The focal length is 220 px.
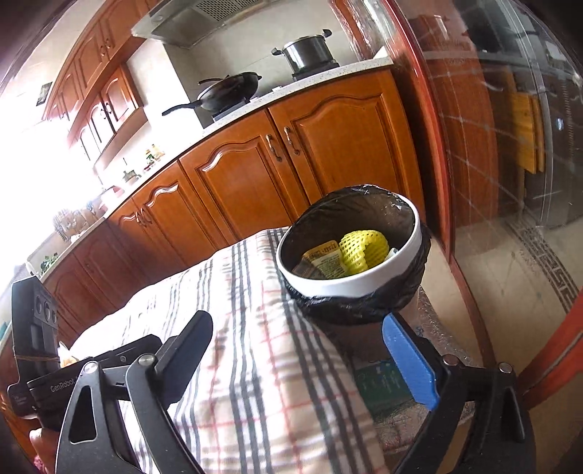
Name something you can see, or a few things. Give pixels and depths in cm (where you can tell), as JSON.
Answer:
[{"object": "trash bin", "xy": [350, 284], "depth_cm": 21.5}, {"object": "pouch", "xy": [323, 260], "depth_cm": 31.8}, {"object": "yellow foam net", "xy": [361, 248]}]

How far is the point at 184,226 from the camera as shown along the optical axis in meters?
1.035

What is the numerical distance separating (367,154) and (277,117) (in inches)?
13.25

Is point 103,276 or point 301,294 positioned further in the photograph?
point 103,276

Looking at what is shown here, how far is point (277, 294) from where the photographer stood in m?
0.268

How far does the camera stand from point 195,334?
0.300ft

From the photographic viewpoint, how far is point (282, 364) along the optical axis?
18.0cm

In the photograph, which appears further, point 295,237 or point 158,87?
point 158,87

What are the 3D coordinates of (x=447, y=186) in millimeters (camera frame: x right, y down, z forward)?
(484, -198, 568)

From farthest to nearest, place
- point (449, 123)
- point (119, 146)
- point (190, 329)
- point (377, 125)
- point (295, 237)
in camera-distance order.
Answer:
point (119, 146)
point (377, 125)
point (449, 123)
point (295, 237)
point (190, 329)

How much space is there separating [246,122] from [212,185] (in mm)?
310

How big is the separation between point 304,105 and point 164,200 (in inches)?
30.91

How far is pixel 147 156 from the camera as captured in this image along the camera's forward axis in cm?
131.5

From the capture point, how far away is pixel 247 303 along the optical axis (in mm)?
282

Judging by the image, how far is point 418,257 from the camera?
225mm

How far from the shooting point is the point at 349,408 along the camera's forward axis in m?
0.141

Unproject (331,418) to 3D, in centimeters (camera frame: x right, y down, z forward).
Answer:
(2.7, 12.8, 13.2)

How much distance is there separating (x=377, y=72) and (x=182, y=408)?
2.955ft
